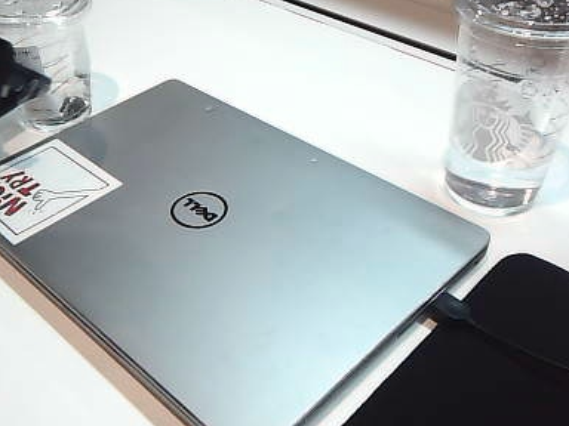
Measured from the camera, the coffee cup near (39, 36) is 20.5 in away.
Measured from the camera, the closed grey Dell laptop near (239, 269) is 16.7 in away.
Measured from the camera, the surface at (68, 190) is 19.1 in away.
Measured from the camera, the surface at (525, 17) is 16.2 in away.
